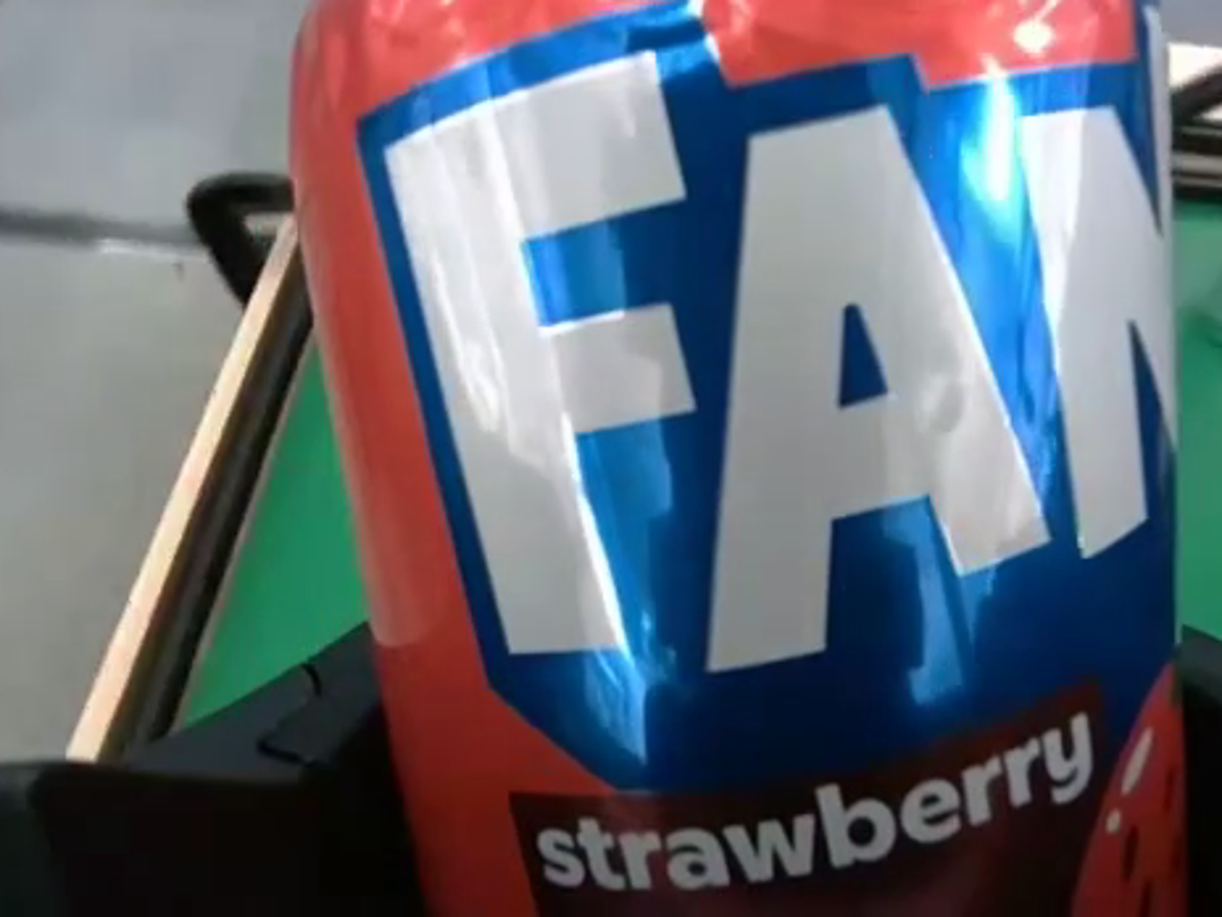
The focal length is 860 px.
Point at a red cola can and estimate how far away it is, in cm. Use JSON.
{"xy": [733, 214], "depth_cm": 5.3}
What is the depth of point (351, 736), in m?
0.07
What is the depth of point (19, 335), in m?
1.60
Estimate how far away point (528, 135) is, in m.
0.06
